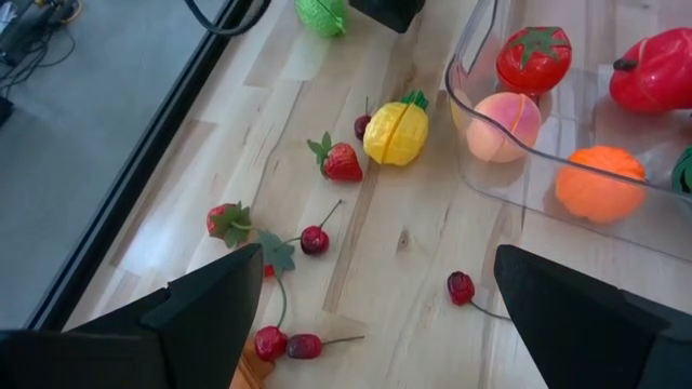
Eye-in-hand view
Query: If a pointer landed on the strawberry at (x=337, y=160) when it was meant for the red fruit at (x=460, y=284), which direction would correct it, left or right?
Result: Right.
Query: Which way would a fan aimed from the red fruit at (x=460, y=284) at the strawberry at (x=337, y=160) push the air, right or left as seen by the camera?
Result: Left.
